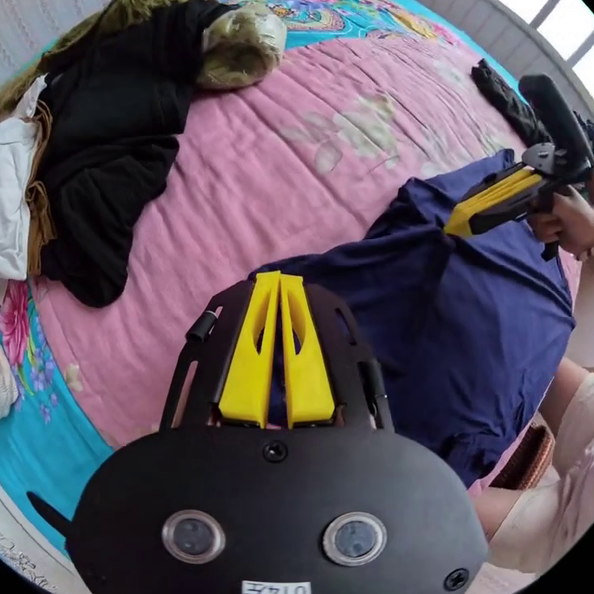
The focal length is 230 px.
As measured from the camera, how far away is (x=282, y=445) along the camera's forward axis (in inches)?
2.03

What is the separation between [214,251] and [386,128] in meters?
0.284

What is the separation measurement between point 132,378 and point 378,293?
26.0cm

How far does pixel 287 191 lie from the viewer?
0.217 meters

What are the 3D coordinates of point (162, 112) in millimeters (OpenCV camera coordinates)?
(-133, -179, 151)

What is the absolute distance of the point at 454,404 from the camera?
8.65 inches

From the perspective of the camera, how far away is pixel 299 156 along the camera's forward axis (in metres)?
0.223

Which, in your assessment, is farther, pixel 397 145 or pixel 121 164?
pixel 397 145

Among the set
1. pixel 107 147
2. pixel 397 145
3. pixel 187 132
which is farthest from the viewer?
pixel 397 145

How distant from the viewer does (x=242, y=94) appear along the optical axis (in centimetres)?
22.4

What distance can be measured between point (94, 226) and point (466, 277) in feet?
1.352

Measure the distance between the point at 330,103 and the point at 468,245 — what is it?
0.870 feet

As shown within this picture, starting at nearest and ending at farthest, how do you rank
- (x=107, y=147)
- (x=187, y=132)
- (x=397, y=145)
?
1. (x=107, y=147)
2. (x=187, y=132)
3. (x=397, y=145)

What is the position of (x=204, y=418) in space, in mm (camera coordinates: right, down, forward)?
(-27, 36, 59)

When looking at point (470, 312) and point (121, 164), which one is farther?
point (470, 312)

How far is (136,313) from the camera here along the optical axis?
187 millimetres

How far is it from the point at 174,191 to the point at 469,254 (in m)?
0.363

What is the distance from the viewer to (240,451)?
4.9 centimetres

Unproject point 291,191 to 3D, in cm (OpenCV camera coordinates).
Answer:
(-0.5, -10.9, 21.8)

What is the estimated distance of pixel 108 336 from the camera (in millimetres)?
181

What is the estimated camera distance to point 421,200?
226 mm

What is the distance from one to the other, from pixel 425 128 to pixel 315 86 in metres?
0.186

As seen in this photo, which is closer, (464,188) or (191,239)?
(191,239)
